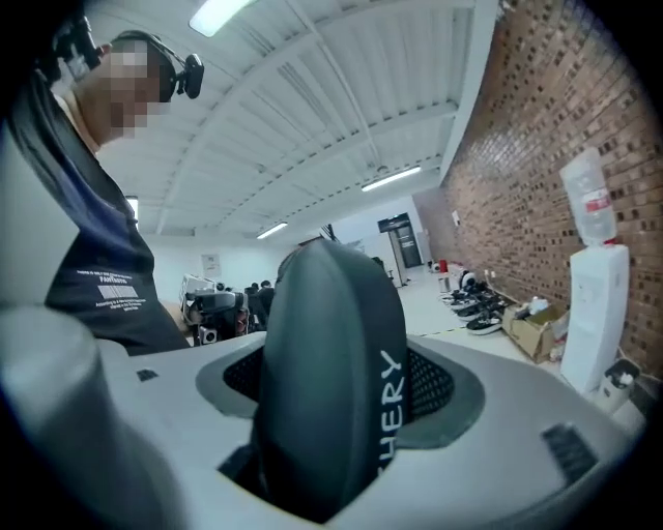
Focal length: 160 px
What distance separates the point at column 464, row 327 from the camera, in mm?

Measured from the camera, the point at column 464, row 327 is 1540 mm away.

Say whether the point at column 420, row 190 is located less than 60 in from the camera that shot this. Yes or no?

no

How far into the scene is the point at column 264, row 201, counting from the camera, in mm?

Looking through the camera, the point at column 264, row 201 is about 3326 mm away.

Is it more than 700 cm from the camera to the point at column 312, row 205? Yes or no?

no

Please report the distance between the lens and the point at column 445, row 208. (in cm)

From the viewpoint of this photo, the point at column 445, row 208 is 340.2 cm away.

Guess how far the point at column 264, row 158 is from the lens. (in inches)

Seen from the camera, the point at column 264, row 158 lies at a depth of 80.8 in.

